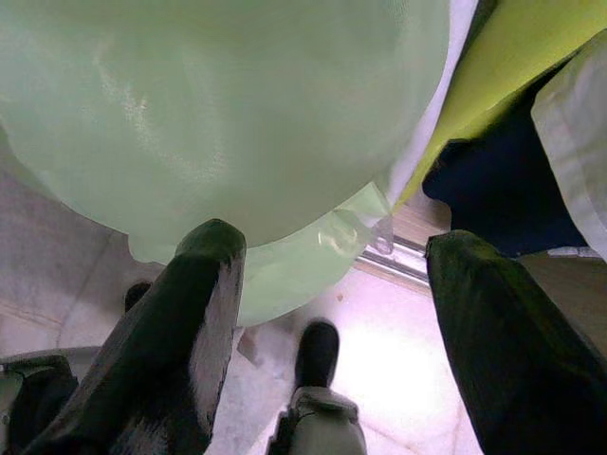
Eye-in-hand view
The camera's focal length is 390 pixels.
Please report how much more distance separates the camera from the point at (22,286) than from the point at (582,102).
About 17.1 in further away.
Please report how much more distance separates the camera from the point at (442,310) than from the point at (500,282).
About 0.9 in further away.
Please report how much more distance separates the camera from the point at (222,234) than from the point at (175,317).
About 1.2 in further away.
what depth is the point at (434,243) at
4.0 in, roughly.
